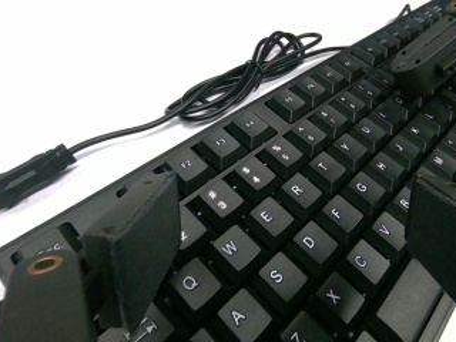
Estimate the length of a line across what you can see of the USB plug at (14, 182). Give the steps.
True span ≈ 1.2 cm
Edge pixels: (10, 172), (22, 197)
Apparent span = √((22 − 10)² + (197 − 172)²) = 28 px
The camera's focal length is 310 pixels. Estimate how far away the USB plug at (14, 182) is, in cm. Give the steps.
Depth = focal length × true span ÷ apparent span = 310 × 1.2 ÷ 28 = 13.3 cm
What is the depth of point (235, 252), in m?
0.11
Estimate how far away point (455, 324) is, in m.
0.12
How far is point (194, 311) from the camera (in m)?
0.10
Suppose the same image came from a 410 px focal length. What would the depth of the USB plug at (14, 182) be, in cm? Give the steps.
Depth = focal length × true span ÷ apparent span = 410 × 1.2 ÷ 28 = 17.6 cm
